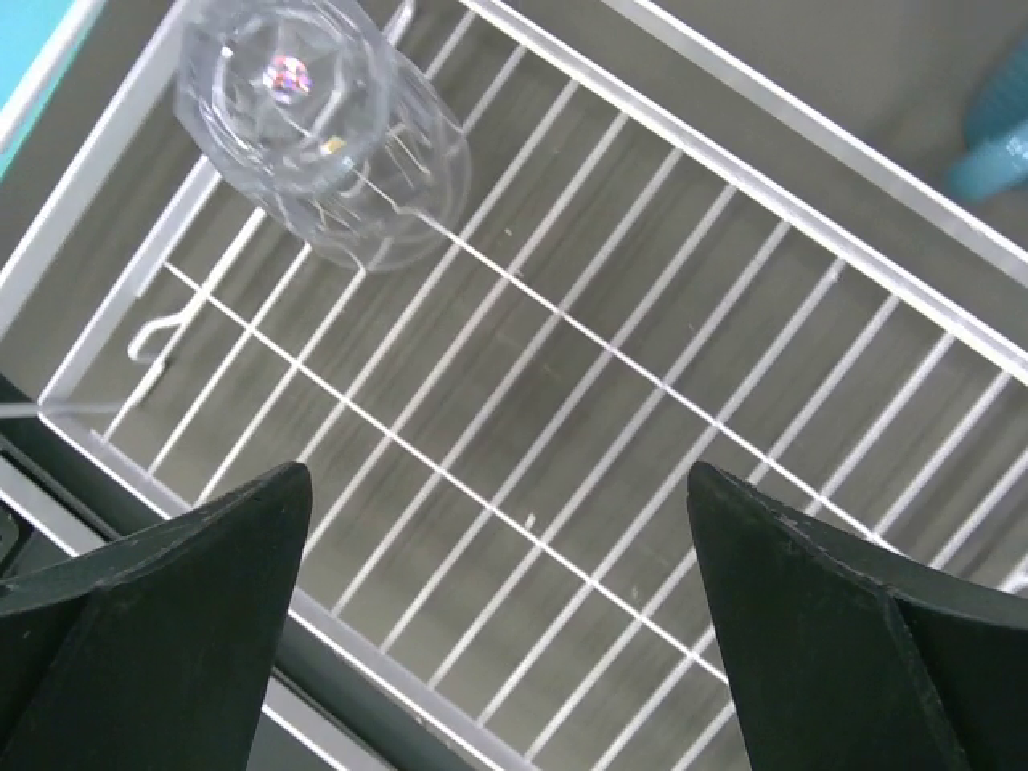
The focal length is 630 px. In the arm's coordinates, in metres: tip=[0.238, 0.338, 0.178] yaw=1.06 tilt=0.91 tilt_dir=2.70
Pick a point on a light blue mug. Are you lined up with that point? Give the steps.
Light blue mug: at (993, 167)
Where the gripper would land if lowered straight down: (532, 444)
Gap right in the picture ≈ 0.162 m
Gap up in the picture ≈ 0.100 m
Picture right, in the arm's axes = (cos(yaw), sin(yaw)) = (cos(1.06), sin(1.06)) = (0.489, 0.872)
Picture up, in the arm's axes = (-sin(yaw), cos(yaw)) = (-0.872, 0.489)
Move = gap right × picture right + gap up × picture up = 0.162 × (0.489, 0.872) + 0.100 × (-0.872, 0.489) = (-0.008, 0.190) m
Goal = tip + move = (0.238, 0.338) + (-0.008, 0.190) = (0.230, 0.528) m
Length of the move = √((-0.008)² + 0.190²) = 0.190 m
Lined up (within 0.02 m)? 0.190 ≥ 0.02, so no
